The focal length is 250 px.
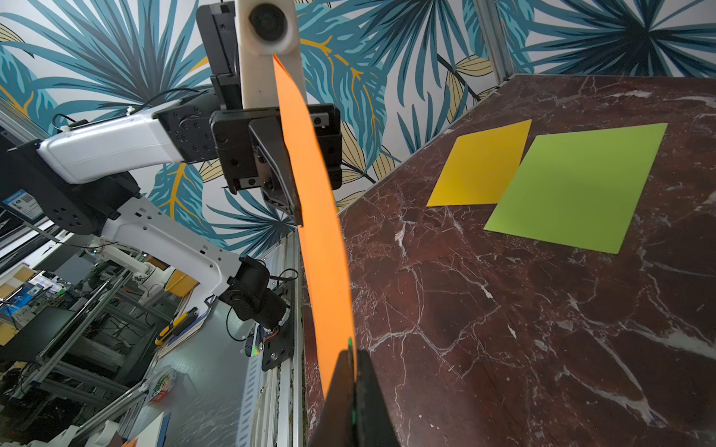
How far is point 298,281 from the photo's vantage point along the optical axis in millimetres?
605

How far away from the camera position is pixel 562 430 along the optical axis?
0.714 feet

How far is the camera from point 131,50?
537 mm

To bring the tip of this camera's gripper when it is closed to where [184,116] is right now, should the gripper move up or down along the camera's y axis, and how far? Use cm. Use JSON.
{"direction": "up", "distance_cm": 14.9}

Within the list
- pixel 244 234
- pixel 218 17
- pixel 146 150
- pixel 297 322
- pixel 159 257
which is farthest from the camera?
pixel 244 234

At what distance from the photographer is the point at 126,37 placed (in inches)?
20.70

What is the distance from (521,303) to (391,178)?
42.7 cm

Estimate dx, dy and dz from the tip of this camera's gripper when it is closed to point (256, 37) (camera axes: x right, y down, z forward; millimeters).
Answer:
(-60, -157, 61)

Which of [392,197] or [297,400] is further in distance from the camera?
[392,197]

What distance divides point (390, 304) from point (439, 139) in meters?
0.433

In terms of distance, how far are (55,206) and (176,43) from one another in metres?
0.408

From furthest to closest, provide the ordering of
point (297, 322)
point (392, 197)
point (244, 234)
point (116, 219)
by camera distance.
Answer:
point (244, 234)
point (392, 197)
point (297, 322)
point (116, 219)

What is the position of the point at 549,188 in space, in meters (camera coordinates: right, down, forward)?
(0.294, -0.044, 0.374)

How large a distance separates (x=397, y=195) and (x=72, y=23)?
2.441 ft

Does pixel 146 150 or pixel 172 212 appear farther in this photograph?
pixel 172 212

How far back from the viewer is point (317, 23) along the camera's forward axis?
578 millimetres

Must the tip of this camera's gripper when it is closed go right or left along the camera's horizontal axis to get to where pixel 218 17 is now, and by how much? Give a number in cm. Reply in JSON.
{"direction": "left", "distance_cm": 11.6}

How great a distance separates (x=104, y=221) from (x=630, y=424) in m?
0.608

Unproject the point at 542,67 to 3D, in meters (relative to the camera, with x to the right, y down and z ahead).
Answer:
(0.449, -0.333, 0.589)

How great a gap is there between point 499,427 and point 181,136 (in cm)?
42.2

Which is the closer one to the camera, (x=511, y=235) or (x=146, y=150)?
(x=146, y=150)

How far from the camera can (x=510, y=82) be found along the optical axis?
0.628 m

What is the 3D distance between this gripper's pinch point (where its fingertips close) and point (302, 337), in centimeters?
43.4

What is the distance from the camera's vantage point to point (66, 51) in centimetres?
51.8

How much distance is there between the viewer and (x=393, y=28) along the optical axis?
2.007ft

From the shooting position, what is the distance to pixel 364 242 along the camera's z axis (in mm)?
556

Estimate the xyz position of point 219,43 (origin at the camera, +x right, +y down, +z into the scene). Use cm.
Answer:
(-12.1, -15.1, 23.0)
